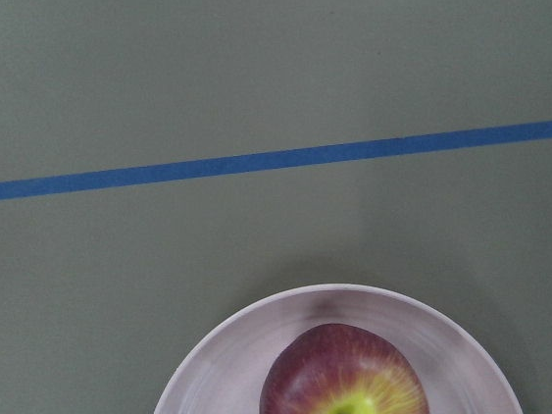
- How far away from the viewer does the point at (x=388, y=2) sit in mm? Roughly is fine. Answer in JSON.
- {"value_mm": 267}
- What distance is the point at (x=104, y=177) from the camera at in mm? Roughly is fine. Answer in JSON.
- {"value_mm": 266}
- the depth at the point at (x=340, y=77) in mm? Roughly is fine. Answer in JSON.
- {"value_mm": 266}
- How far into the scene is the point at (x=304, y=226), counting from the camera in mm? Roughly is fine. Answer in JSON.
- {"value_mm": 262}
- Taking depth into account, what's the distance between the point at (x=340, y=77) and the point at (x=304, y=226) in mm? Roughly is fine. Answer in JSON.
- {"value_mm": 89}
